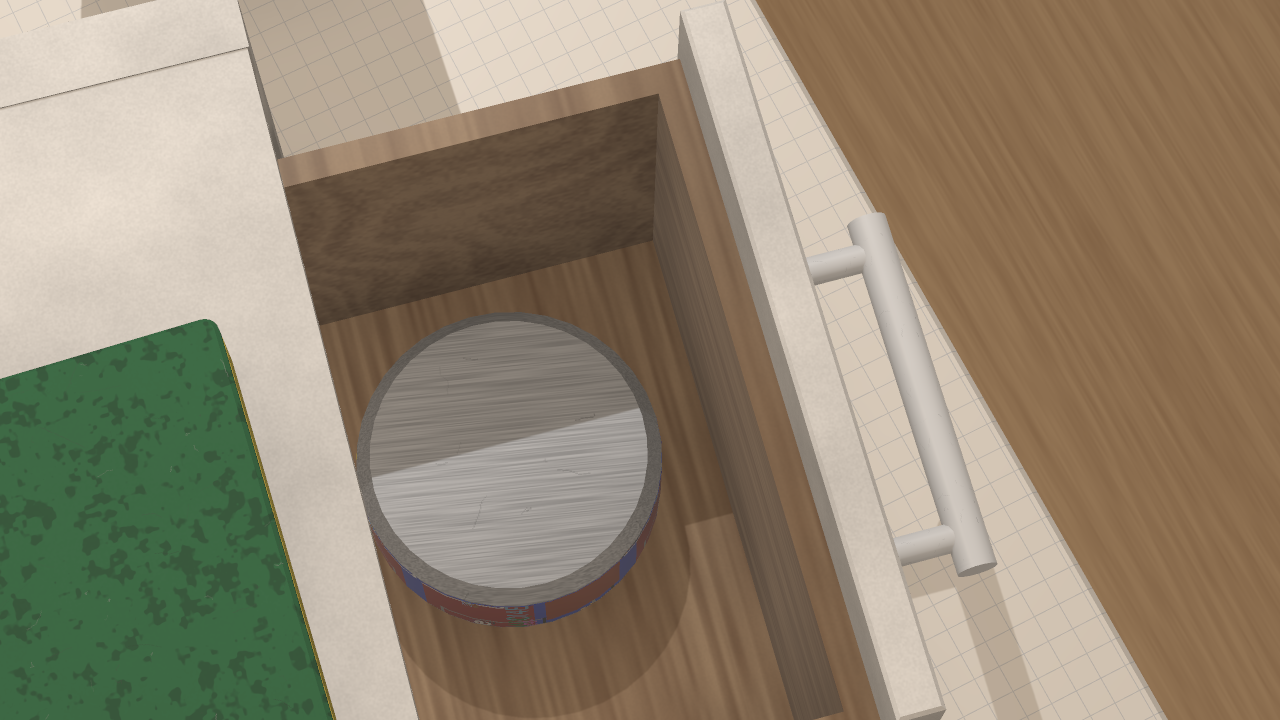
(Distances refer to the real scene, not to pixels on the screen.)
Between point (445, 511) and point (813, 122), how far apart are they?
18.4cm

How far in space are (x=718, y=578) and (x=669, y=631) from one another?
0.82 inches

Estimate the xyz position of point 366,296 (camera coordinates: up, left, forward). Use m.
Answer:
(0.018, 0.079, 0.829)

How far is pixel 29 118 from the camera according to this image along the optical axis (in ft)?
2.27

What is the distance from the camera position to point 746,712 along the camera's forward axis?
2.650ft

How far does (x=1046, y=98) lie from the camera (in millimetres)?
1807

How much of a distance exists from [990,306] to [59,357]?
3.762ft

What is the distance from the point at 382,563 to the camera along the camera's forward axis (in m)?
0.82

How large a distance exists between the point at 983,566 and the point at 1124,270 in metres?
1.05

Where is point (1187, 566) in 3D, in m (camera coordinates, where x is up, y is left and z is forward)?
(-0.123, -0.327, 1.715)

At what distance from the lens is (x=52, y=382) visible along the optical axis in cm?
64.4

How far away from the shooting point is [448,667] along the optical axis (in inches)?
31.93

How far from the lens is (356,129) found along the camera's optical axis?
88.3 centimetres

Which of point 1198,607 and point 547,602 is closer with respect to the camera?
point 547,602

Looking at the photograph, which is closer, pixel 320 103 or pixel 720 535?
pixel 720 535

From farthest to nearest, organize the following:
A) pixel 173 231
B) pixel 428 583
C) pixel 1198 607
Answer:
1. pixel 1198 607
2. pixel 428 583
3. pixel 173 231

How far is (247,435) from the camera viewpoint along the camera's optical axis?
64.1cm

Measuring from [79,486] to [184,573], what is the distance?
1.23 inches

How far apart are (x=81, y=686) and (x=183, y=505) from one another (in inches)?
1.78

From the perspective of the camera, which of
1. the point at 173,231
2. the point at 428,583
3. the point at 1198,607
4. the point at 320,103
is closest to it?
the point at 173,231

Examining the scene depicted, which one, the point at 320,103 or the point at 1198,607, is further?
the point at 1198,607

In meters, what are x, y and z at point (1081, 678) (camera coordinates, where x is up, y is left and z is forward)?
(-0.092, -0.128, 0.833)

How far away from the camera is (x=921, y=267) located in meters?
1.77
